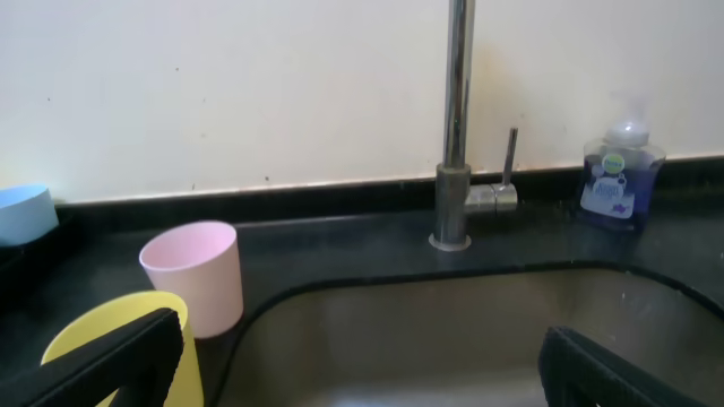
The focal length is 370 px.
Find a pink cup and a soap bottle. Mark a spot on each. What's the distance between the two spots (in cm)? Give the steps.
Pink cup: pixel (197, 266), depth ≈ 28.7 cm
Soap bottle: pixel (625, 162), depth ≈ 42.7 cm
Offset across the image ≈ 44.5 cm
Depth offset = 42.7 − 28.7 = 14.0 cm
Distance = √(offset across the image² + depth offset²) = √(44.5² + 14.0²) = 46.7 cm
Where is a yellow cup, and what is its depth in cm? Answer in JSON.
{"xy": [131, 305], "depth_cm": 25.2}
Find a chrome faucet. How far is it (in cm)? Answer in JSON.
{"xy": [460, 199], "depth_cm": 41.5}
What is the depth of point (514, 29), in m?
0.44
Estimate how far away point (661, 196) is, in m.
0.53
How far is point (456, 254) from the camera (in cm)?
42.7
